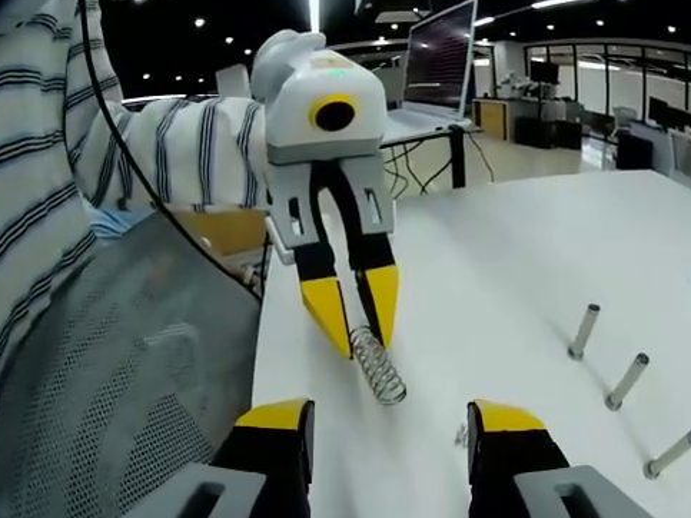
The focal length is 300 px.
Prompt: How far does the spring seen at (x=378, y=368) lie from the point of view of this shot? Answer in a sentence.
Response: Relative to the camera, the spring seen at (x=378, y=368) sits at a depth of 14.5 cm.

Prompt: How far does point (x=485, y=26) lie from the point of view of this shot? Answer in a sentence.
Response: Relative to the camera, point (x=485, y=26) sits at a depth of 422.7 cm.

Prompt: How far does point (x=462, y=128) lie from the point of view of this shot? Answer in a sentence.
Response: Relative to the camera, point (x=462, y=128) sits at a depth of 45.2 cm.

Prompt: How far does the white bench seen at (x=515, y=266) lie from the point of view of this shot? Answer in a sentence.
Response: Relative to the camera, the white bench seen at (x=515, y=266) sits at a depth of 33.3 cm.

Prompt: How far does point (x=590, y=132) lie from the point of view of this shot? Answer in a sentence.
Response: Relative to the camera, point (x=590, y=132) sits at a depth of 364.2 cm.

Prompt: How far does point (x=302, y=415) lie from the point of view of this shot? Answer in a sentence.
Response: Relative to the camera, point (x=302, y=415) sits at a depth of 9.2 cm.

